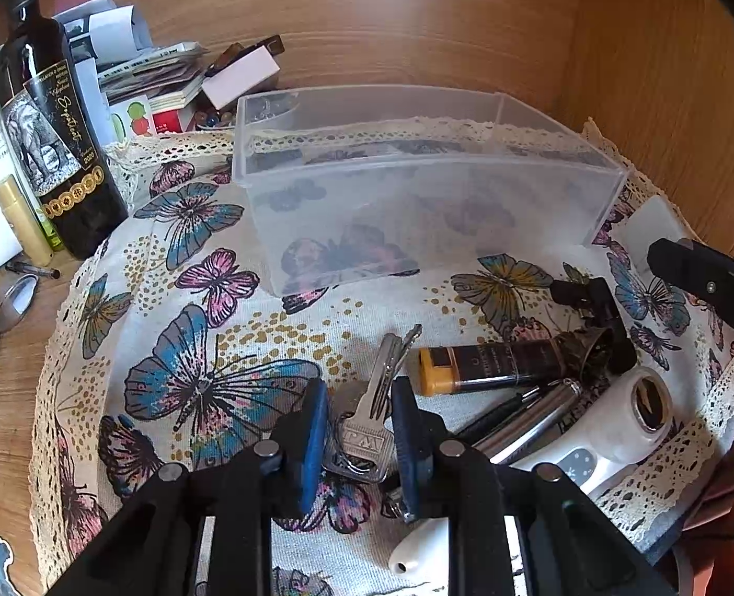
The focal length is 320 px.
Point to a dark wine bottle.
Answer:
[54, 141]

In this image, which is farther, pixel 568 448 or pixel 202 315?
pixel 202 315

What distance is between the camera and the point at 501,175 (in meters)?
0.144

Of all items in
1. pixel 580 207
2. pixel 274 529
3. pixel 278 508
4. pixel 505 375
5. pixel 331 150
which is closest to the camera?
pixel 278 508

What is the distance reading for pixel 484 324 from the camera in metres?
0.164

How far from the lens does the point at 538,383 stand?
133 mm

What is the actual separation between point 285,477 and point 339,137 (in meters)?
0.302

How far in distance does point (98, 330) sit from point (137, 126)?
0.183 metres

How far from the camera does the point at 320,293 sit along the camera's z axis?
170mm

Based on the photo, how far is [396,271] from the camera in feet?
0.595

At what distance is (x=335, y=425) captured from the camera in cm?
12.1

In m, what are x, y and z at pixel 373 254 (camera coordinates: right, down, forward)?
(0.003, -0.023, 0.165)

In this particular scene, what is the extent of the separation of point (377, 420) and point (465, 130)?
327 mm

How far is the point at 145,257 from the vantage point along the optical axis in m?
0.183

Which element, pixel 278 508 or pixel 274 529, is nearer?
pixel 278 508

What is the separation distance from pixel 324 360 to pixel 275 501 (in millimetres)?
84

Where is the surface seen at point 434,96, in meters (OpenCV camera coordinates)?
(0.063, -0.187, 0.252)

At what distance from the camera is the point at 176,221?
20.0cm

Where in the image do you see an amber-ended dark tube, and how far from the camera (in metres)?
(496, 363), 0.136 metres

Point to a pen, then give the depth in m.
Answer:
[506, 410], 0.126 m
